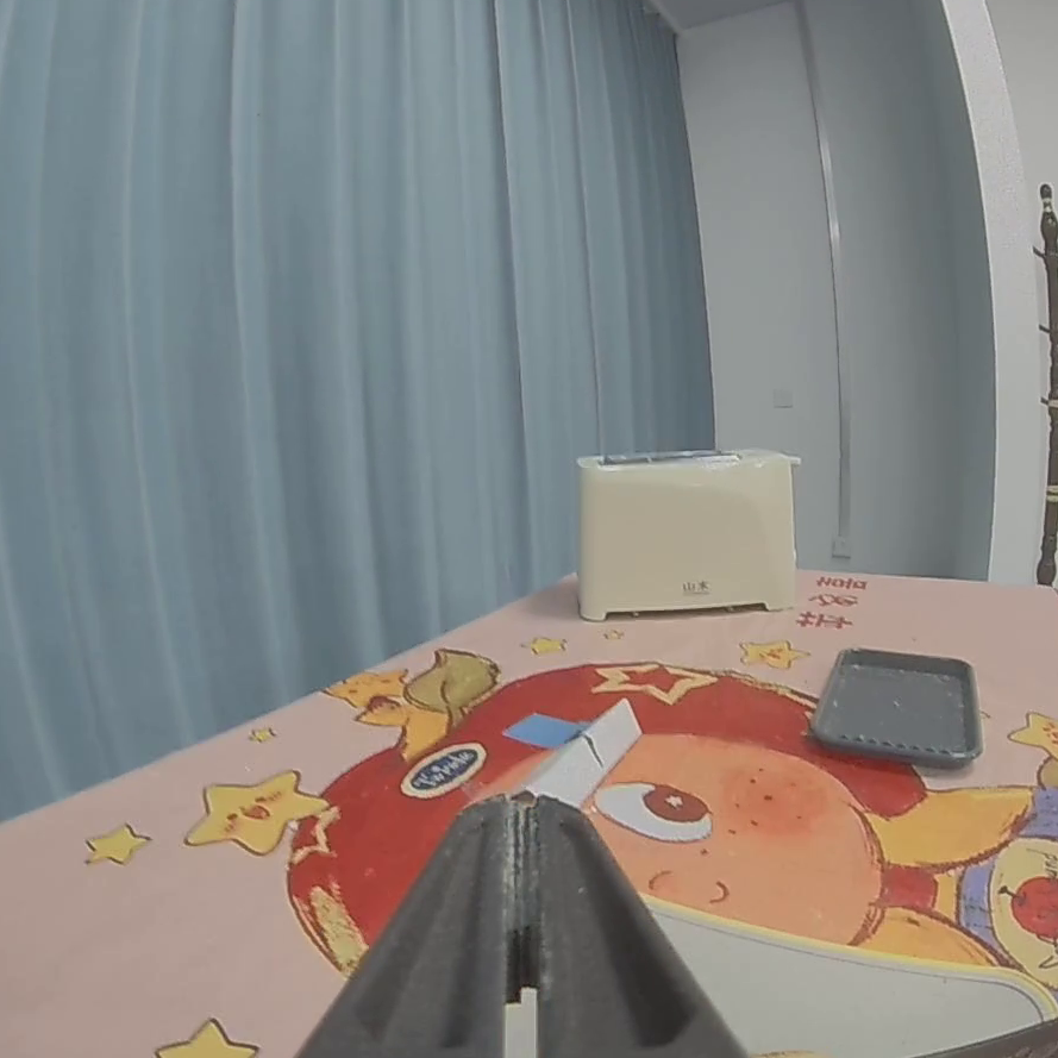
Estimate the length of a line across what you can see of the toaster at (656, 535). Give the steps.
True size ≈ 21.9 cm
Endpoints: (580, 538), (793, 530)
Size in the image = sqrt((793 - 580)^2 + (538 - 530)^2) = 213 px
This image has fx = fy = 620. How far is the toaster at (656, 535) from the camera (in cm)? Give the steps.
Depth = focal length * true size / size in the image = 620 * 21.9 / 213 = 63.7 cm
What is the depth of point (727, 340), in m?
2.731
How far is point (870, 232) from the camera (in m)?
2.288
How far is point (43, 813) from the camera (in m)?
0.297
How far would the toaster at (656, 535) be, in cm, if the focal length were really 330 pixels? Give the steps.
Depth = focal length * true size / size in the image = 330 * 21.9 / 213 = 33.9 cm
